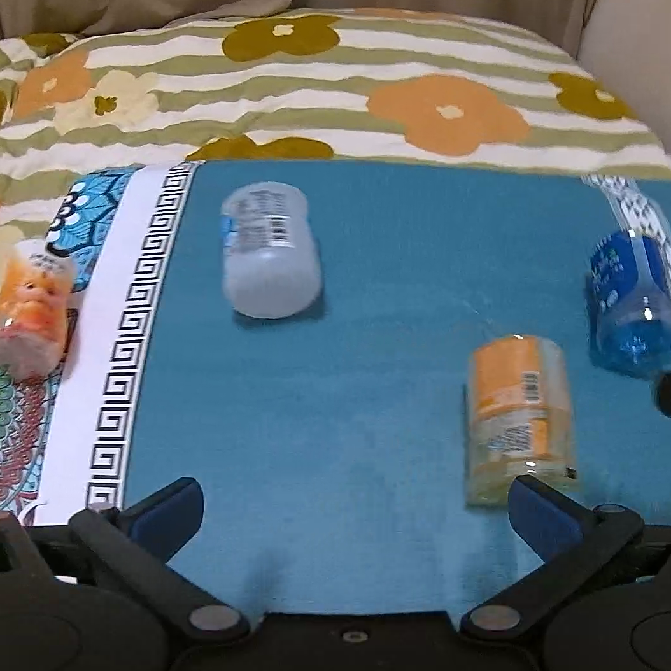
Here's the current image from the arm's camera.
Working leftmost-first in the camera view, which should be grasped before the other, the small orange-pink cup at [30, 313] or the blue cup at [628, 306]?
The small orange-pink cup.
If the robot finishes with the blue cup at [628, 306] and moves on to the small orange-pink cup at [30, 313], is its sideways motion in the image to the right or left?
Left.
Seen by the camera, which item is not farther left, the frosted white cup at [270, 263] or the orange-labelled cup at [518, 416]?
The orange-labelled cup.
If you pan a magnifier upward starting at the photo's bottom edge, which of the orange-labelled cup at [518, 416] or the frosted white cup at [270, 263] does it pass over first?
The orange-labelled cup.
